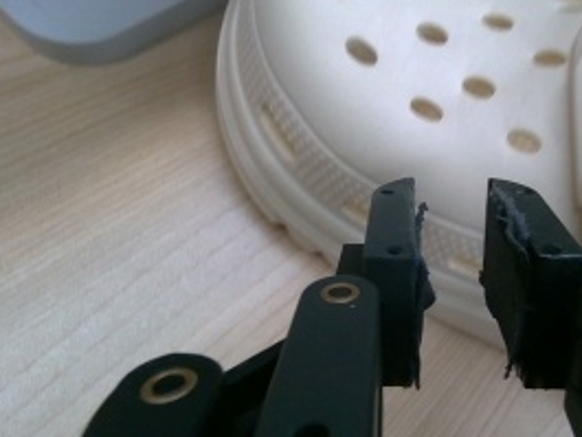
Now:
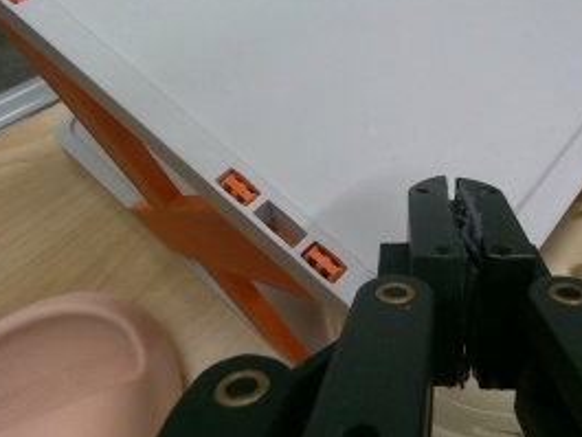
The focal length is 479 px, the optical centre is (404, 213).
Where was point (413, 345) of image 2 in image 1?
on the gripper
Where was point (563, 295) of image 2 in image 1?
on the gripper
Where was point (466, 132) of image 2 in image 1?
out of view
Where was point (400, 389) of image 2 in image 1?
on the gripper
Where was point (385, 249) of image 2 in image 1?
on the gripper
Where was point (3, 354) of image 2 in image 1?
out of view
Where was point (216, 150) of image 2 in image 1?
out of view
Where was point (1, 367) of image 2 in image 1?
out of view
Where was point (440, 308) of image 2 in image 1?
on the gripper
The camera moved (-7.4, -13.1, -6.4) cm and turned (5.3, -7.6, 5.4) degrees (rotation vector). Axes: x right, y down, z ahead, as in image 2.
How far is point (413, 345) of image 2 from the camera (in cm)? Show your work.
Match in image 1: it moves with the camera, so can't triangulate
Depth ≈ 6.1 cm
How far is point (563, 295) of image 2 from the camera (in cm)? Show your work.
Match in image 1: it moves with the camera, so can't triangulate
Depth ≈ 7.4 cm
